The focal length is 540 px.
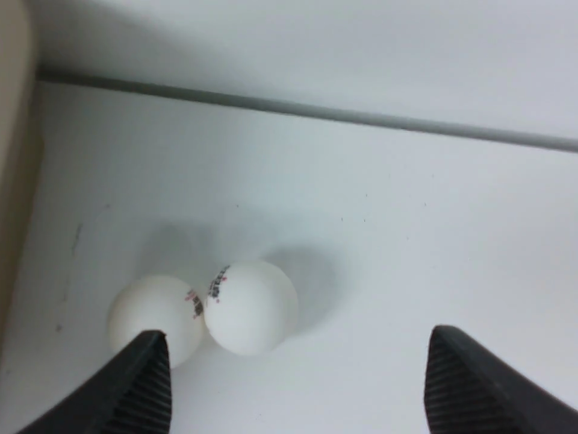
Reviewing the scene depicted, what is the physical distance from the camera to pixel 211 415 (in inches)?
9.62

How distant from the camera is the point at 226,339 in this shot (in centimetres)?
21.4

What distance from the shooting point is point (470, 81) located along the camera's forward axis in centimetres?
23.1

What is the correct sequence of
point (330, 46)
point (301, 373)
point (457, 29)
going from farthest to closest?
point (301, 373) → point (330, 46) → point (457, 29)

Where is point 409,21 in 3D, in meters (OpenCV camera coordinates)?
(0.041, -0.067, 0.190)

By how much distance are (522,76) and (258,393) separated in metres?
0.174

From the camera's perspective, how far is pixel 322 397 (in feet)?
0.809

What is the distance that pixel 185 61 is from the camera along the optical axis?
0.244m

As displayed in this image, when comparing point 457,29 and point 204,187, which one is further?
point 204,187

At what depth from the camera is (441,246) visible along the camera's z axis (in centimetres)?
25.9

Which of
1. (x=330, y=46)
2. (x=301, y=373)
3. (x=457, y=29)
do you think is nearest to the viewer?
(x=457, y=29)

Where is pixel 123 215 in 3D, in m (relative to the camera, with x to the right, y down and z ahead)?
(-0.079, -0.001, 0.258)

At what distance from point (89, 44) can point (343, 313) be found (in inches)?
6.48

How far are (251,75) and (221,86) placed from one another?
22mm

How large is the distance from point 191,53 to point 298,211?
8.5 centimetres

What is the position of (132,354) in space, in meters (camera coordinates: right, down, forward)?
(-0.029, 0.025, 0.100)

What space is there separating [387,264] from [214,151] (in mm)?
99

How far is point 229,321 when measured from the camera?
212 mm

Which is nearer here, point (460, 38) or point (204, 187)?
point (460, 38)

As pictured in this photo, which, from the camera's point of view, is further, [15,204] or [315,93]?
[315,93]

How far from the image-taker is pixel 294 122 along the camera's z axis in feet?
0.877

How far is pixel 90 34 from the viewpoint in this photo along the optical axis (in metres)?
0.228

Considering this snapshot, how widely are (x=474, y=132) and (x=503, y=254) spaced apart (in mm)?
61
